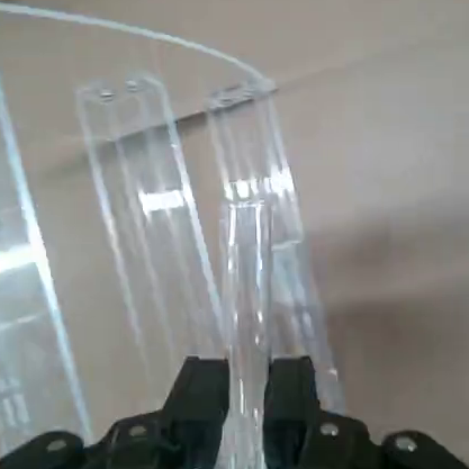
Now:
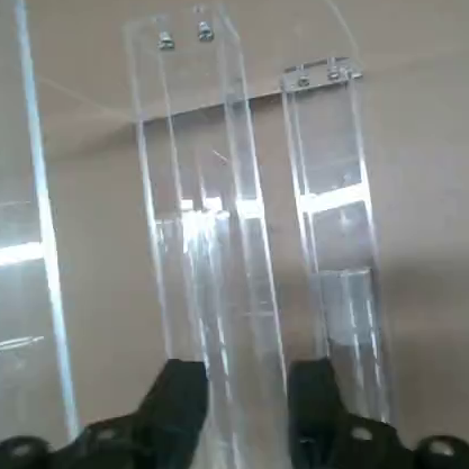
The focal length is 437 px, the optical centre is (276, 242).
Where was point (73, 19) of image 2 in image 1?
[39, 64]
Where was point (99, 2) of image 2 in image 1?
[58, 48]
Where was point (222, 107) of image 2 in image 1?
[166, 125]
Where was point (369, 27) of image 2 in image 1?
[272, 48]
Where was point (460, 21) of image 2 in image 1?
[342, 37]
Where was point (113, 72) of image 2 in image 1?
[77, 105]
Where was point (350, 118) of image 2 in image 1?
[265, 124]
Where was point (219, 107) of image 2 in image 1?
[164, 125]
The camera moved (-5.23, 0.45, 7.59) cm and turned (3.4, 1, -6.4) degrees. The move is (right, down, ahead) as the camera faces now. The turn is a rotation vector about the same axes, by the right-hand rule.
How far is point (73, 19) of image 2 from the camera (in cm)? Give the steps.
Match in image 1: (39, 64)
Lens distortion: small
With the camera's turn undone = (39, 64) rotated by (-3.4, -1, 6.4) degrees = (55, 67)
Parallax in y = 67 - 19 = 48 px
Pixels from centre = 67 - 242 = -175 px
Depth = (focal length × move down - pixels from centre × move ahead) / parallax = (437 × 0.45 - (-175) × 7.59) / 48 = (196.65 - (-1328.25)) / 48 = 1524.9 / 48 = 31.8 cm
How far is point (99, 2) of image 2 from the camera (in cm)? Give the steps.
Match in image 1: (58, 48)
Lens distortion: small
With the camera's turn undone = (58, 48) rotated by (-3.4, -1, 6.4) degrees = (75, 54)
Parallax in y = 54 - 2 = 52 px
Pixels from centre = 54 - 242 = -188 px
Depth = (focal length × move down - pixels from centre × move ahead) / parallax = (437 × 0.45 - (-188) × 7.59) / 52 = (196.65 - (-1426.92)) / 52 = 1623.57 / 52 = 31.2 cm
